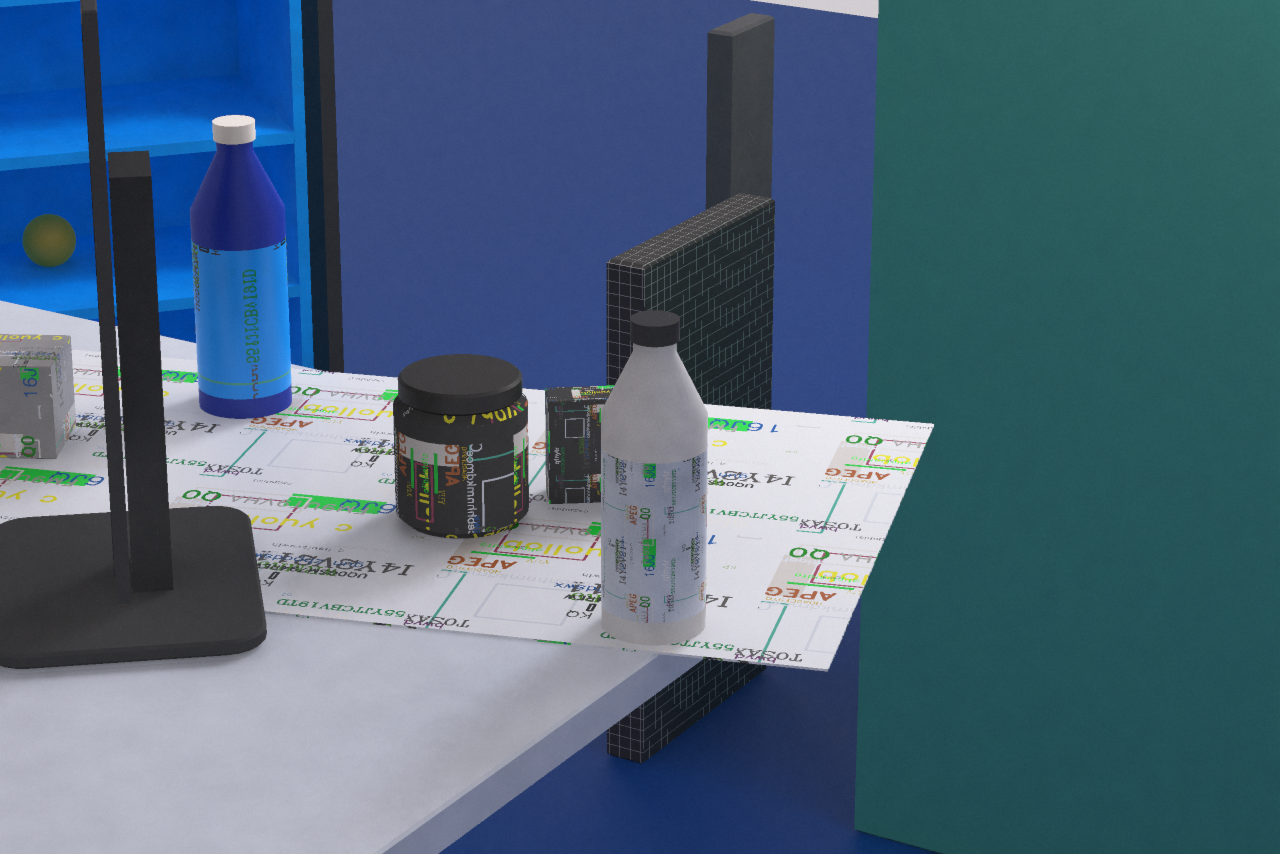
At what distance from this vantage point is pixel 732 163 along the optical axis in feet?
13.466

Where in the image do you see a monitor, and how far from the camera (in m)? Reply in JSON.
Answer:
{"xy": [73, 552], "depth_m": 2.108}

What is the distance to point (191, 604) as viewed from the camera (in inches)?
80.03

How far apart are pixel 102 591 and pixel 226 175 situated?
386mm

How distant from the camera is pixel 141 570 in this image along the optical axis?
2.045 meters

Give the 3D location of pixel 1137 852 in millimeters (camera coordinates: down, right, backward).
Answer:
(444, 519, -3418)

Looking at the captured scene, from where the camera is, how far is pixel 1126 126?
3168 mm

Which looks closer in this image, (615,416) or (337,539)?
(615,416)

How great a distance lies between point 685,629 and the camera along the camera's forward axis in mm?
2005

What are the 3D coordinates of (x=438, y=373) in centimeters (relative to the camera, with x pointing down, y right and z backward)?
(-3.5, -13.3, -215.7)

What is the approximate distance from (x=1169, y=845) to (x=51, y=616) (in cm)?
168.4

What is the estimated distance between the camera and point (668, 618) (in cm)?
199.7

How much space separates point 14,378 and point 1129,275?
4.339ft

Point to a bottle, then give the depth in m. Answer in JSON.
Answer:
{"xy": [654, 492], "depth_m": 1.966}

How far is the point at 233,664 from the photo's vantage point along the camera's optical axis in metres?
1.979

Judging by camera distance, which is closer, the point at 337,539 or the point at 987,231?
the point at 337,539

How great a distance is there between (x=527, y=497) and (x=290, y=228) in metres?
1.954

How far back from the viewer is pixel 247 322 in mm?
2336

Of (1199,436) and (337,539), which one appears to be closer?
(337,539)
